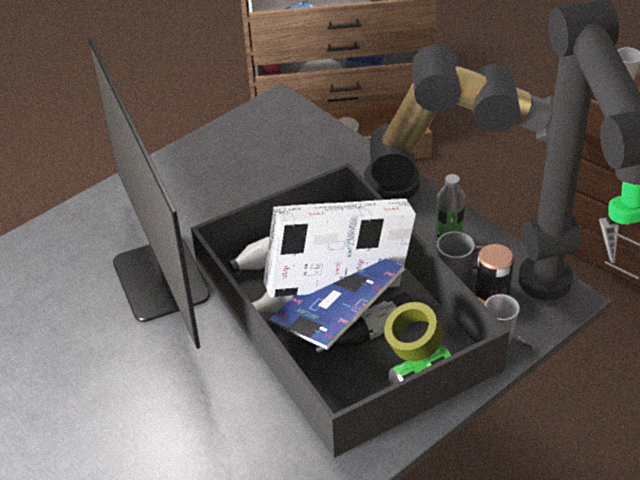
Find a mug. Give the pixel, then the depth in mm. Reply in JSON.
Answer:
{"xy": [458, 254], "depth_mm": 2427}

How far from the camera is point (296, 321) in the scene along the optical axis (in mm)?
2214

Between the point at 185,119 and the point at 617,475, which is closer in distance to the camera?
the point at 617,475

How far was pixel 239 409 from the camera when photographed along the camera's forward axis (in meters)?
2.184

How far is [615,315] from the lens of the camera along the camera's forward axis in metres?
3.482

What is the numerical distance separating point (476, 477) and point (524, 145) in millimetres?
1471

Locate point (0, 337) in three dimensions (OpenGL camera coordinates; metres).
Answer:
(-0.677, -0.207, -2.343)

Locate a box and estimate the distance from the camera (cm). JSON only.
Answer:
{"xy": [333, 242], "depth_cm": 220.3}

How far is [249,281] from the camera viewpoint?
7.969ft

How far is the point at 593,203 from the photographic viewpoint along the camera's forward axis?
347.3 cm

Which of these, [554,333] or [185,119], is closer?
[554,333]

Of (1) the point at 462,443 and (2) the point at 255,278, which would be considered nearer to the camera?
(2) the point at 255,278

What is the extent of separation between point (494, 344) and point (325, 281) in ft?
1.201

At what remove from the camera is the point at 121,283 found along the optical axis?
2432 millimetres

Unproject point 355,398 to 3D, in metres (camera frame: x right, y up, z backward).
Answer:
(0.070, -0.313, -2.188)

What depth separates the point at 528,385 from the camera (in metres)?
3.297

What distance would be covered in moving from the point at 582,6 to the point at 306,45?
75.88 inches

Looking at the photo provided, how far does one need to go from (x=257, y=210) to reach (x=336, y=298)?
0.336 m

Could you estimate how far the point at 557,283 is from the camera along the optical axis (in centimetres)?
234.6
